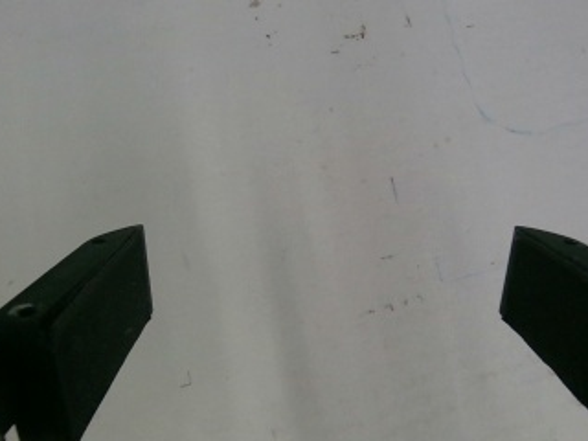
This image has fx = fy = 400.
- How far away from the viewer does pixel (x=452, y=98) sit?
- 24.3 cm.
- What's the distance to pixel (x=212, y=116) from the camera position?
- 22.9 cm.
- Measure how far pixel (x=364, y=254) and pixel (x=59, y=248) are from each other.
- 16.8 cm.
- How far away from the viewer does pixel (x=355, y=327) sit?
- 22.2 cm.
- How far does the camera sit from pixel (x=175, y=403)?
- 20.9 cm.
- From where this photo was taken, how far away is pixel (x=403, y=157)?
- 23.6 cm.
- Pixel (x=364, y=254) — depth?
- 22.7 cm.
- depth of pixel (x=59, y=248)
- 21.4 cm.
